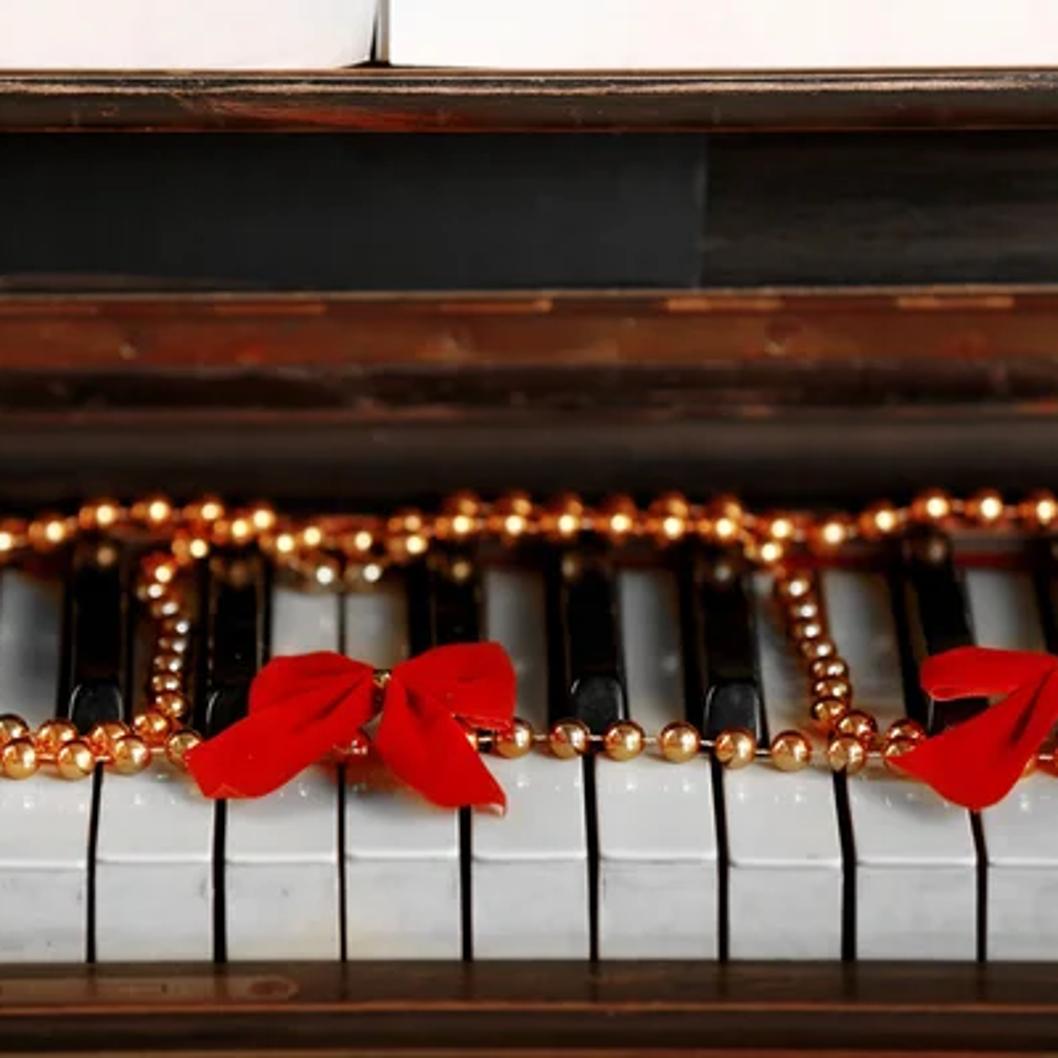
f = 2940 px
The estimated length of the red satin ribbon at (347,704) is 63 mm.
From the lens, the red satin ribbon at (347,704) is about 567 mm away.
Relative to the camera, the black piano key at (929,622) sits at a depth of 589 mm.
